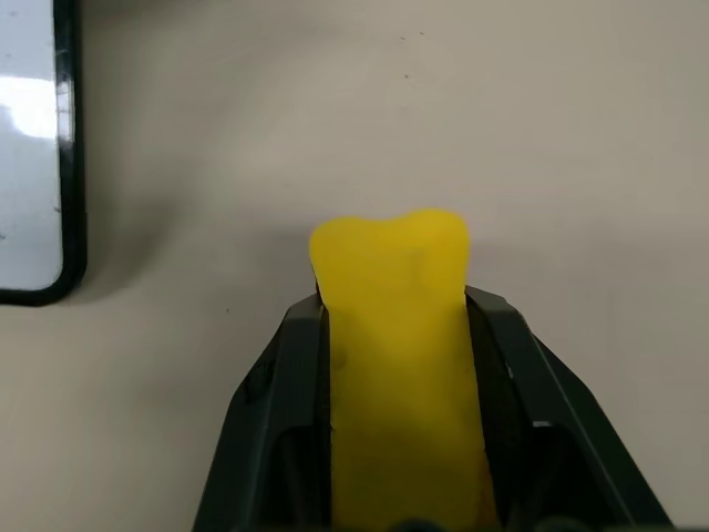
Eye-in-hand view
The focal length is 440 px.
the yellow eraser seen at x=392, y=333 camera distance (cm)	8.7
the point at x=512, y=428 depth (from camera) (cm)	6.6
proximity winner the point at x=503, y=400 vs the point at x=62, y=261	point at x=503, y=400
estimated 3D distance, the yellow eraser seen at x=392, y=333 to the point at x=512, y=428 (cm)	2.9
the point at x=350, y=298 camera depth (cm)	9.0
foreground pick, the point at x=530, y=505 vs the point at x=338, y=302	point at x=530, y=505
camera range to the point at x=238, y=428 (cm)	6.3
